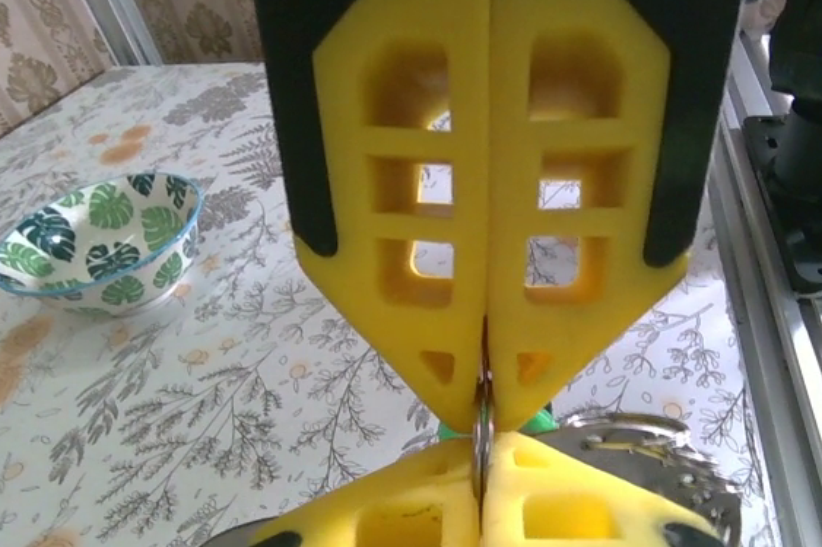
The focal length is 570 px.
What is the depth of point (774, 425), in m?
0.27
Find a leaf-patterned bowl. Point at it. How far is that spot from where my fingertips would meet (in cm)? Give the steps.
Where the fingertips would meet: pixel (481, 464), depth ≈ 9.4 cm
Leaf-patterned bowl: pixel (89, 235), depth ≈ 39.5 cm
Forward = object depth - fingertip depth = 39.5 - 9.4 = 30.1 cm
Right of the fingertips ≈ -26.9 cm
Down from the fingertips ≈ -4.9 cm
Distance = sqrt(forward^2 + right^2 + down^2) = sqrt(30.1^2 + (-26.9)^2 + (-4.9)^2) = 40.7 cm
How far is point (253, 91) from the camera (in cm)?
63.0
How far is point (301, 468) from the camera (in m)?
0.28
